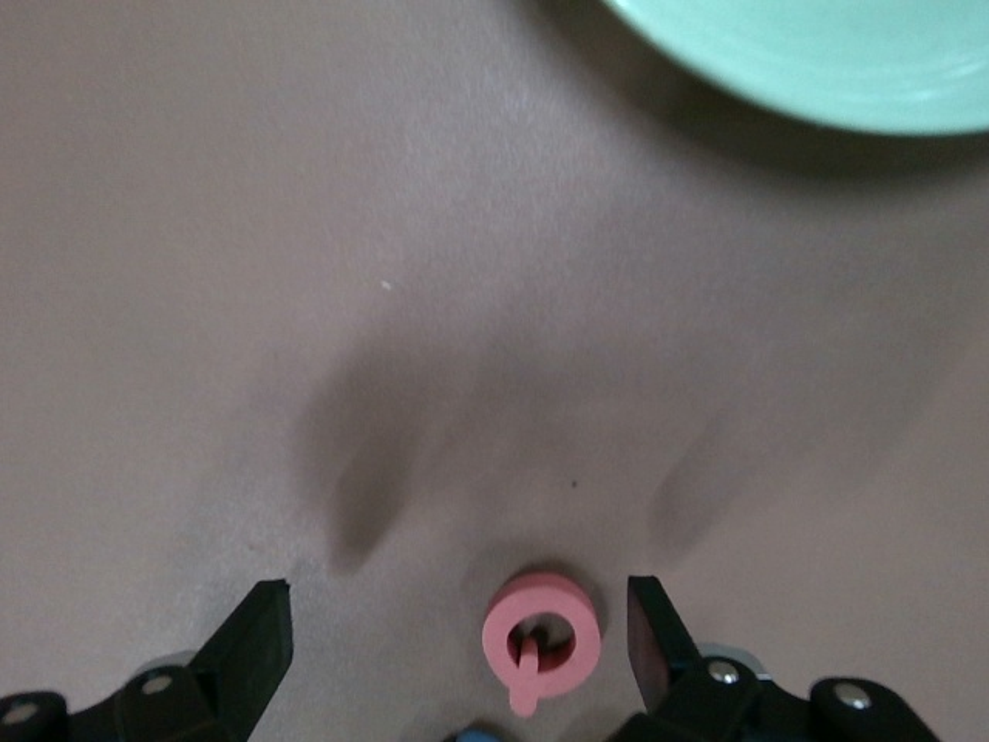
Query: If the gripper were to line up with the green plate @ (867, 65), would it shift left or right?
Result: Right
